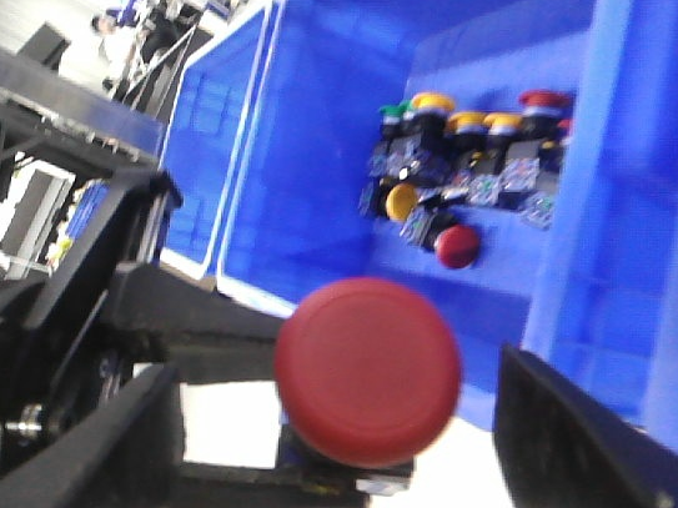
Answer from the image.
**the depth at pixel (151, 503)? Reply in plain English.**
The depth at pixel (151, 503) is 0.099 m.

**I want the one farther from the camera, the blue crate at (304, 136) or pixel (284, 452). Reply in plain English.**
In terms of distance to the camera, between the blue crate at (304, 136) and pixel (284, 452) the larger belongs to the blue crate at (304, 136).

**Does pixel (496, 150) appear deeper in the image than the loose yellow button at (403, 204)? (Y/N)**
N.

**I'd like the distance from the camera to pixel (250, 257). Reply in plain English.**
Measured from the camera, pixel (250, 257) is 0.613 m away.

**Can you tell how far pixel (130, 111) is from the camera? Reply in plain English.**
The picture puts pixel (130, 111) at a depth of 0.999 m.

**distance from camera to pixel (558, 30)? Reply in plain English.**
The camera sees pixel (558, 30) at a depth of 0.499 m.

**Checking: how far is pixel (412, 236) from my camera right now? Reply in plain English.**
Relative to the camera, pixel (412, 236) sits at a depth of 0.562 m.

